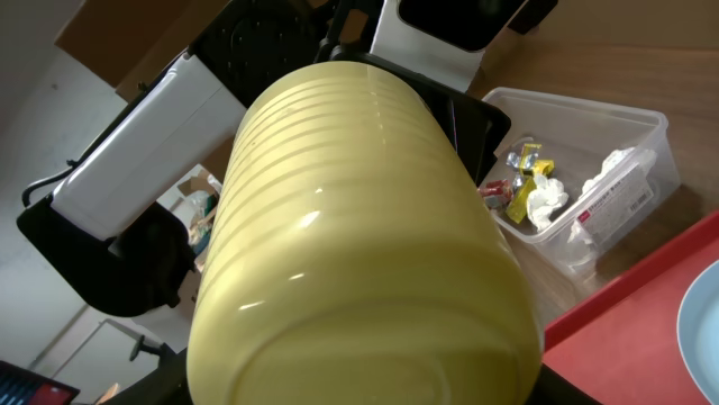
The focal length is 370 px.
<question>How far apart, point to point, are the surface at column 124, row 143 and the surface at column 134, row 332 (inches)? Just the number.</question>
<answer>107.3</answer>
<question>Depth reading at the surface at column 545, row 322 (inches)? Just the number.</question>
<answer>16.1</answer>
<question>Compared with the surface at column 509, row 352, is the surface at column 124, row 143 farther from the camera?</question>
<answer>Yes</answer>
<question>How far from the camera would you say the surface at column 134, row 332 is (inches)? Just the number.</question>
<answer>96.3</answer>
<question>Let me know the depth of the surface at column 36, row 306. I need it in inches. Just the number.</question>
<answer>90.0</answer>
